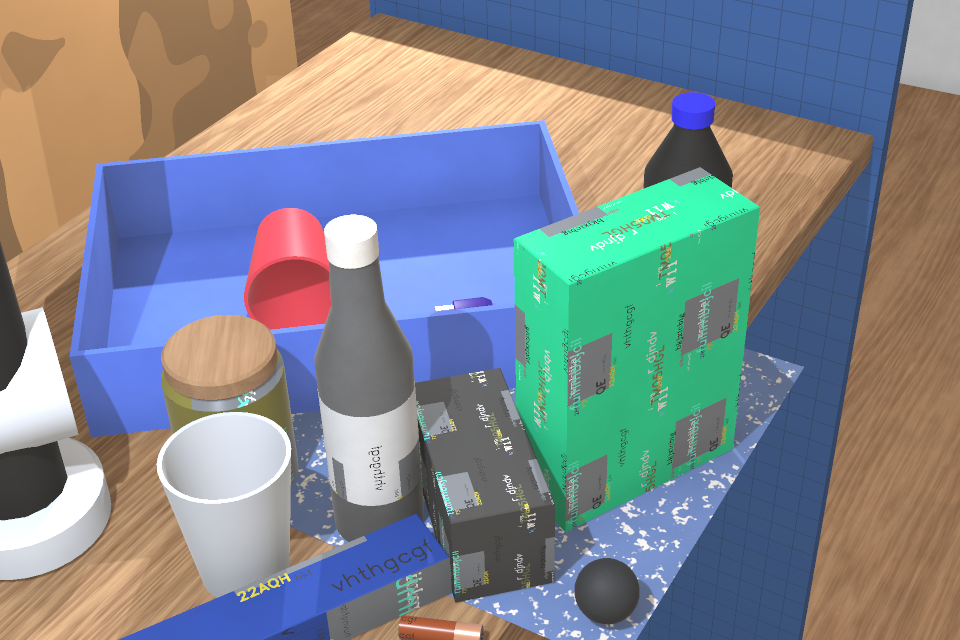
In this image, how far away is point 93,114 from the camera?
1.42 meters

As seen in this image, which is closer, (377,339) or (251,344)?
(377,339)

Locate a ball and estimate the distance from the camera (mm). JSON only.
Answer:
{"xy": [607, 591], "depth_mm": 826}

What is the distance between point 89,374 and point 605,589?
393mm

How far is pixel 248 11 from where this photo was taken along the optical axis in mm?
1581

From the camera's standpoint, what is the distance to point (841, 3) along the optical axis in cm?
125.3

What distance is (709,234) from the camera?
834 millimetres

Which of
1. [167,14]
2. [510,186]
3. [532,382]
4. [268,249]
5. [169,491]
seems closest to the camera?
[169,491]

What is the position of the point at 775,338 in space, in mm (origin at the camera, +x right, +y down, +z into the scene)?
(320, 20, 1501)

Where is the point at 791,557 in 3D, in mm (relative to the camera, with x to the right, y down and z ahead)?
(375, 286, 1669)

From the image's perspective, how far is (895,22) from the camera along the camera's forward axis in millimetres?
1235

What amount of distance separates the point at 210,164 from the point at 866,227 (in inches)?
25.21

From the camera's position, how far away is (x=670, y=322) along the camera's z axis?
2.814 ft

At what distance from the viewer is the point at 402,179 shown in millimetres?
1205

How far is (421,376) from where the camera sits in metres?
1.01

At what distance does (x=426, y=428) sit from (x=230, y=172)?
1.275 feet

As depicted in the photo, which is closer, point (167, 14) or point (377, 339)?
point (377, 339)

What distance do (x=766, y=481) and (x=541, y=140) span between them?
2.038 feet
